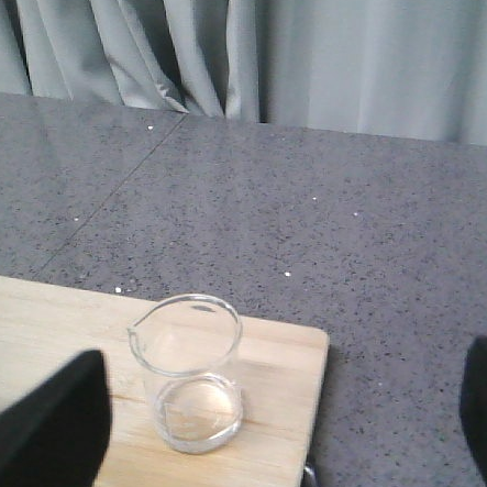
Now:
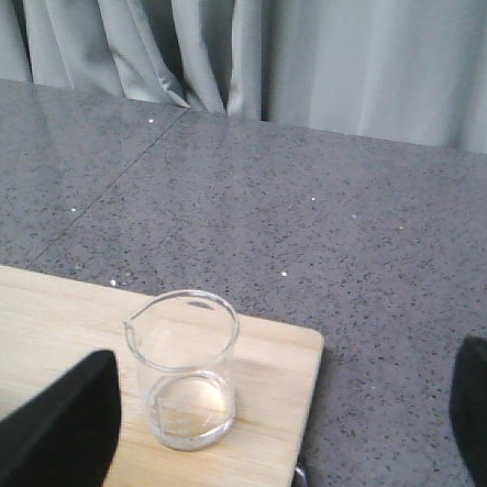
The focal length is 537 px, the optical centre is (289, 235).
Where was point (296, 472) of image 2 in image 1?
[305, 471]
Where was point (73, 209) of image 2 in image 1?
[76, 218]
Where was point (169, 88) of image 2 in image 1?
[167, 94]
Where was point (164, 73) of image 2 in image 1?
[161, 79]
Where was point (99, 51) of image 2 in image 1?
[96, 60]
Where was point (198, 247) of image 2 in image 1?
[201, 251]
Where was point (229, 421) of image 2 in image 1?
[236, 423]
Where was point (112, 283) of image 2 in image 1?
[117, 290]
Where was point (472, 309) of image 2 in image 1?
[477, 302]
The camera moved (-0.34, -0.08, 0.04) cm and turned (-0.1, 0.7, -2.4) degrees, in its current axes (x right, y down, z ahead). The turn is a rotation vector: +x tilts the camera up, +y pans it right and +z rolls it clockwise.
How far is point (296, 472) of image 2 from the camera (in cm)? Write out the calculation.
Match in image 1: (305, 471)
Lens distortion: small
Corrected for the turn = (305, 471) rotated by (0.1, -0.7, 2.4) degrees = (289, 470)
Parallax in x = 289 - 296 = -7 px, too small to triangulate
Depth ≈ 25.3 cm
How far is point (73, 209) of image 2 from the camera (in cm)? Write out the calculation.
Match in image 1: (76, 218)
Lens distortion: small
Corrected for the turn = (76, 218) rotated by (0.1, -0.7, 2.4) degrees = (69, 208)
Parallax in x = 69 - 73 = -4 px, too small to triangulate
Depth ≈ 44.5 cm
